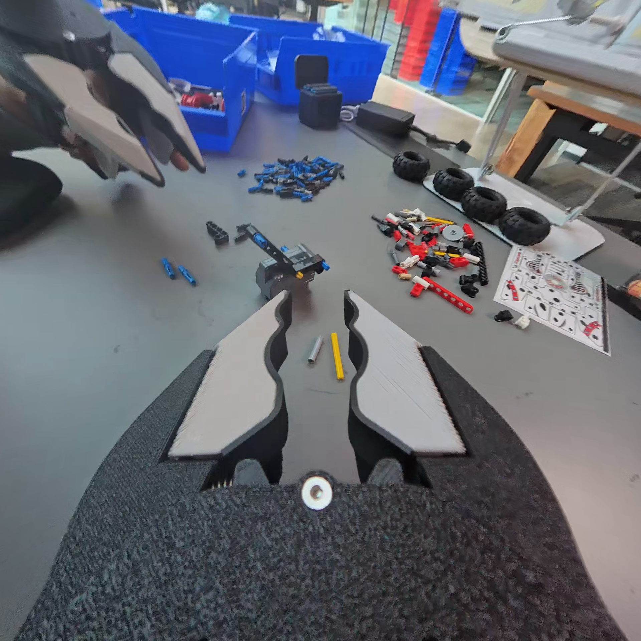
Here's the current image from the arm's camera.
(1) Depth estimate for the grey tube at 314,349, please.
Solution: 0.203 m
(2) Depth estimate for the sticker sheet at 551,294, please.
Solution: 0.287 m
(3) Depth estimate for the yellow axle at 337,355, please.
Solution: 0.203 m
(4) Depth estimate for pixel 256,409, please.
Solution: 0.072 m
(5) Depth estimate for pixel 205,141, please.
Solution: 0.376 m
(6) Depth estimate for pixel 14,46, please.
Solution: 0.169 m
